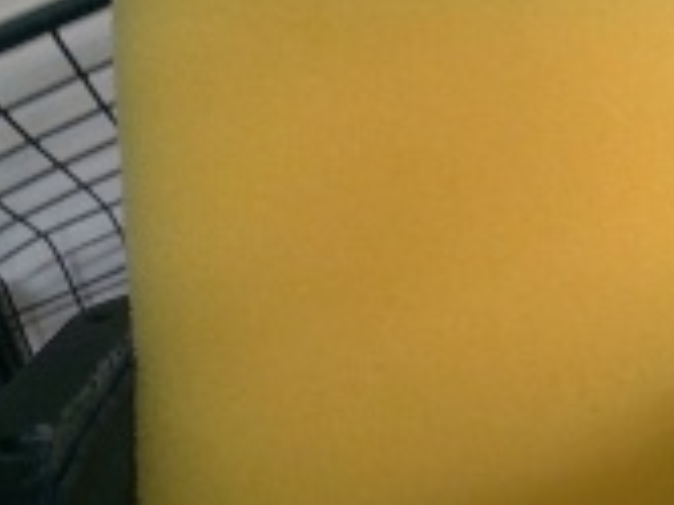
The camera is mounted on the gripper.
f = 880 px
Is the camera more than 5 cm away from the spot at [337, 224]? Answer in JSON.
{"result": true}

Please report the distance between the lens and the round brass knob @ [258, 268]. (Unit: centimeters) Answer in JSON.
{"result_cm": null}

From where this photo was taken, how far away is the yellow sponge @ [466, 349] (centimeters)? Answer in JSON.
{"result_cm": 8.0}

